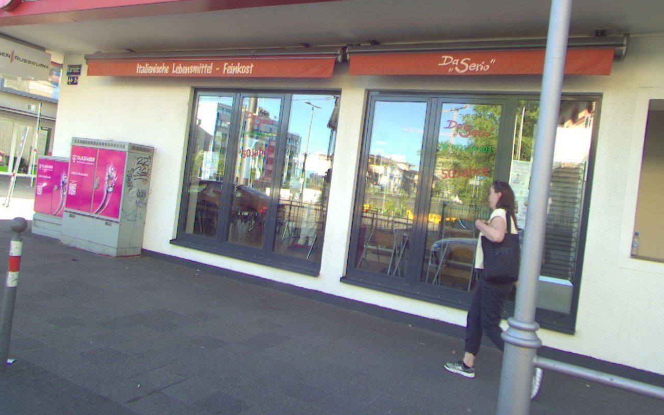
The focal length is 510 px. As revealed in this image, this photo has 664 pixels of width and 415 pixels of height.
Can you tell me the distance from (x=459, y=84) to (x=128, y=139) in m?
5.57

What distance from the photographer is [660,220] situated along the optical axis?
262 inches

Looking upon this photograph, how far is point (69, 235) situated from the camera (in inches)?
325

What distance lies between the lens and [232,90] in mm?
7561

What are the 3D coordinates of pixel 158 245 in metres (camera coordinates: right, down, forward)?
(-2.77, 0.57, 8.05)

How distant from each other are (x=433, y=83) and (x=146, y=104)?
4.85m

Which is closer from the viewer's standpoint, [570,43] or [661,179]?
[570,43]

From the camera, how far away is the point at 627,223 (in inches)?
199

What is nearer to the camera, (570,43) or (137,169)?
(570,43)

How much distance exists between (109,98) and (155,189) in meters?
1.97

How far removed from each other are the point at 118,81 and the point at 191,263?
344 cm

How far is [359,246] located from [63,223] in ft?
17.1

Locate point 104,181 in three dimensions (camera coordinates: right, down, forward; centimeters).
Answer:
(-361, -39, 794)

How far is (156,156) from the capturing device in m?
8.13

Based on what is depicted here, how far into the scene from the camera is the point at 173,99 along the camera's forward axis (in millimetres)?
8047

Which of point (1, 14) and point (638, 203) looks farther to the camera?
point (1, 14)

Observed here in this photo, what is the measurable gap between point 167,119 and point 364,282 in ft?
13.6

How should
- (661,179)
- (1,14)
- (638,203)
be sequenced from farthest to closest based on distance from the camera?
(1,14), (661,179), (638,203)

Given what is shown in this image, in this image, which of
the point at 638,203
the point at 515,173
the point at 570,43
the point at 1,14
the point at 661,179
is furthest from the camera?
the point at 1,14

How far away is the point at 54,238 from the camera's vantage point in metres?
8.73

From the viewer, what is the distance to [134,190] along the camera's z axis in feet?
26.0

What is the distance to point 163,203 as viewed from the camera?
26.3 ft

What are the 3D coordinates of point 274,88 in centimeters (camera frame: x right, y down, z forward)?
(-81, -161, 708)
